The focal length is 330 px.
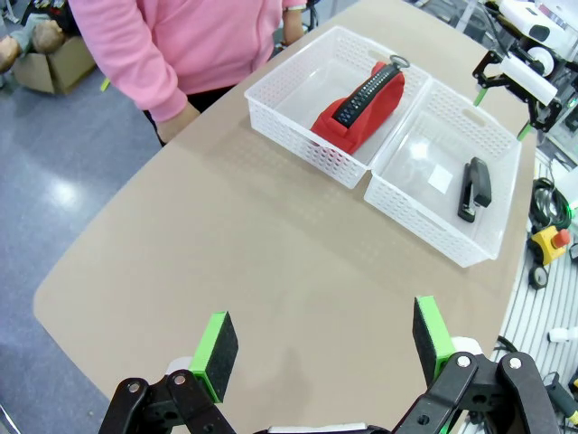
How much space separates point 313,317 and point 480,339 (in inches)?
10.27

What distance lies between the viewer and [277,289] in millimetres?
412

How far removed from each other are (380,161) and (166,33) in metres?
0.427

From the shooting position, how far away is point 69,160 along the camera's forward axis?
1.474 metres

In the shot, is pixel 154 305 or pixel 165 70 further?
pixel 165 70

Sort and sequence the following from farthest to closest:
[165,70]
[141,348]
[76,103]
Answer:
[76,103], [165,70], [141,348]

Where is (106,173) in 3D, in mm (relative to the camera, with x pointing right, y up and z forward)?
(-927, 247, 1461)

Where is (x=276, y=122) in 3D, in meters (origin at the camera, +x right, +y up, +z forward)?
(-0.019, 0.144, 0.460)

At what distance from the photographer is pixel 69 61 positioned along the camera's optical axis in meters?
1.524

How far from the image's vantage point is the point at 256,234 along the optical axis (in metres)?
0.442

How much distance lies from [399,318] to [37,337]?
58.72 inches

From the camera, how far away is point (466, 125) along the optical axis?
55.4 centimetres

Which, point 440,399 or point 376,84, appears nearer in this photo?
point 440,399

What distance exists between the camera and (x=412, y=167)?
524mm

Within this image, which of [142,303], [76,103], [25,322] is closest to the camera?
[142,303]

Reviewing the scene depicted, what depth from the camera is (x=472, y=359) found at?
88 mm

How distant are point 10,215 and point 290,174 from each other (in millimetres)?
1710

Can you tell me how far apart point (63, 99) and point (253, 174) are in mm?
1985

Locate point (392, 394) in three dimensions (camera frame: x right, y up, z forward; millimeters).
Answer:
(132, -222, 368)

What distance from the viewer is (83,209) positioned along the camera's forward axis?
136.8cm

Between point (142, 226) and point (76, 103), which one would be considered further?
point (76, 103)

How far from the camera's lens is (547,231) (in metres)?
0.616

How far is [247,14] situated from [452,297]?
2.042ft
